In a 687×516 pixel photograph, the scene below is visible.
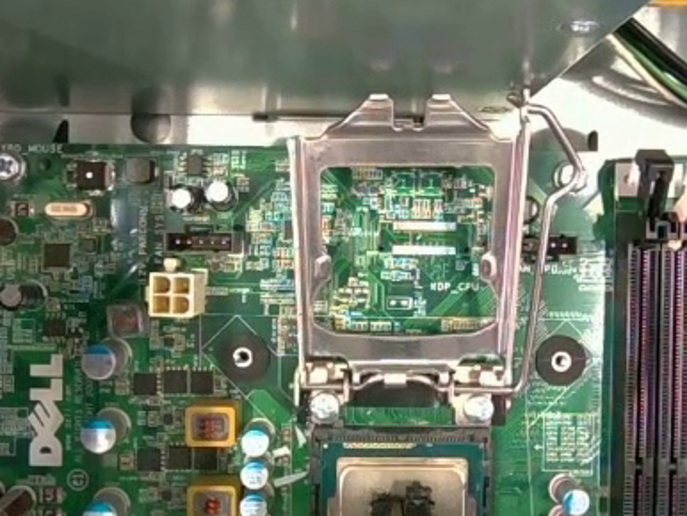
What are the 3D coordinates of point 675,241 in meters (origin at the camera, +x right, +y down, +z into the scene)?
(0.076, -0.004, 0.159)

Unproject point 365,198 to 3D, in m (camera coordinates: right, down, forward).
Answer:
(0.005, -0.014, 0.166)

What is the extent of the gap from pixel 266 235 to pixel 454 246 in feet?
0.146

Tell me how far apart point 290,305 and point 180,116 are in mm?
53

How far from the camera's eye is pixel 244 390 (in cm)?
16.7

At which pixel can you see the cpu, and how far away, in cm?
(358, 490), 15.9 cm

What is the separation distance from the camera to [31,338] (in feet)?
0.549

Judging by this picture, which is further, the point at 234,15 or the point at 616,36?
the point at 616,36

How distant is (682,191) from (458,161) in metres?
0.052

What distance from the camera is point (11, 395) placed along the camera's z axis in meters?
0.168

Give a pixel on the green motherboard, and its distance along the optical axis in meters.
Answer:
[63,349], 0.167 meters

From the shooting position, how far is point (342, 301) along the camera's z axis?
167mm

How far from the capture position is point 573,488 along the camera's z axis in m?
0.165

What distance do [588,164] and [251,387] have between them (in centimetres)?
9.6

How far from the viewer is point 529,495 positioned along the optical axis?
167 millimetres

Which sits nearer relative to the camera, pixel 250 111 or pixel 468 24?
pixel 468 24

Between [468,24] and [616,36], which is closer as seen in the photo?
[468,24]

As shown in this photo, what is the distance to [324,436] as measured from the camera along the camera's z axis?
16.4 centimetres

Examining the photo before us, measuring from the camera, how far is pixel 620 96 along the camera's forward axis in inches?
6.86
